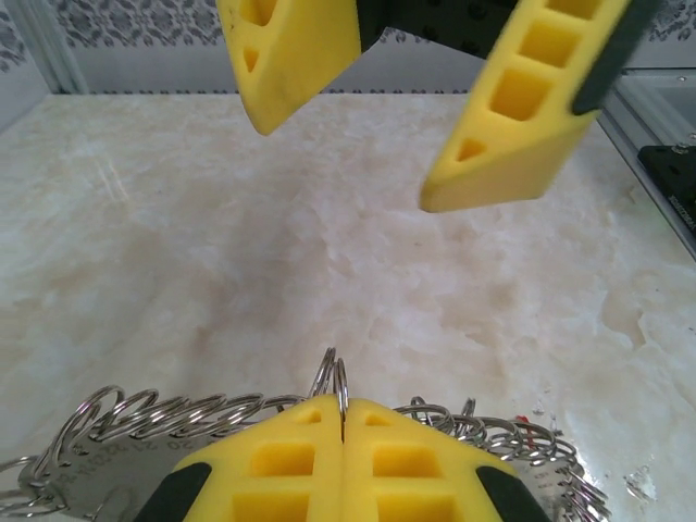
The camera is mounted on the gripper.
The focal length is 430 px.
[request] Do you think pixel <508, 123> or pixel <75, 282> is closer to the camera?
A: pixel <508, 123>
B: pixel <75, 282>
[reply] A
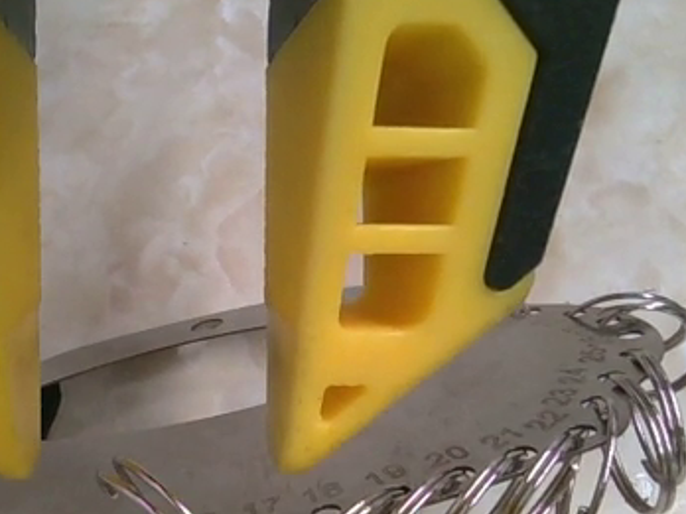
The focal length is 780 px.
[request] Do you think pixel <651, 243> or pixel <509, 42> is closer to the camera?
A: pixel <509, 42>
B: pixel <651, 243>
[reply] A
